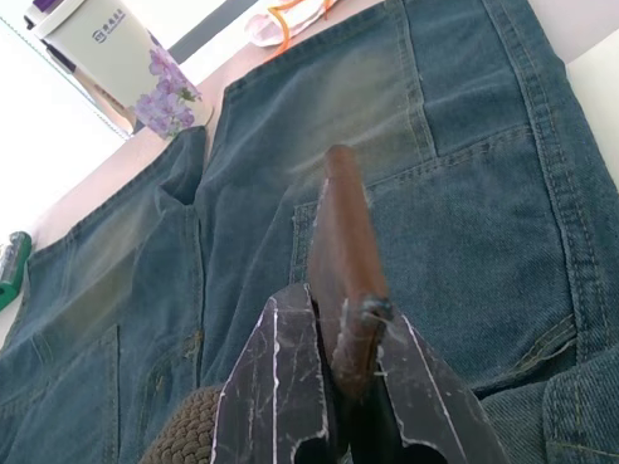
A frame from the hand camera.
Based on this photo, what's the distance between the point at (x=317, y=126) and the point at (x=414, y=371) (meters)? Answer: In the real scene, the point at (x=317, y=126) and the point at (x=414, y=371) are separated by 0.330 meters, point to point.
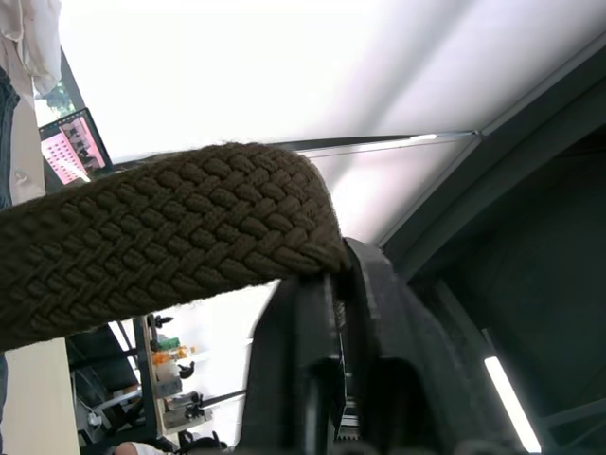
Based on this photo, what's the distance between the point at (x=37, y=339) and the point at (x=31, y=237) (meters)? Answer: In the real scene, the point at (x=37, y=339) and the point at (x=31, y=237) are separated by 0.026 meters, point to point.
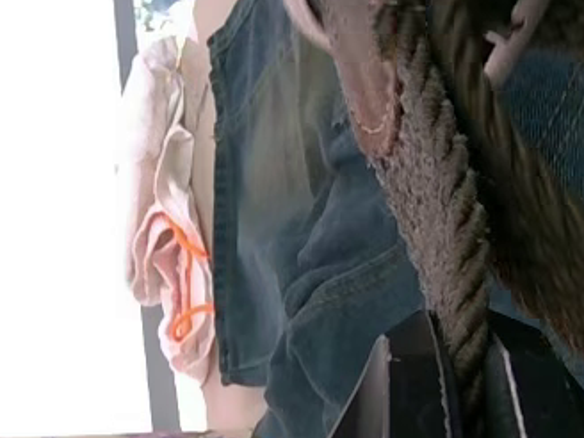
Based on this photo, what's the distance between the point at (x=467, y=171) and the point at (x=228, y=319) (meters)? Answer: In the real scene, the point at (x=467, y=171) and the point at (x=228, y=319) are separated by 0.439 meters, point to point.
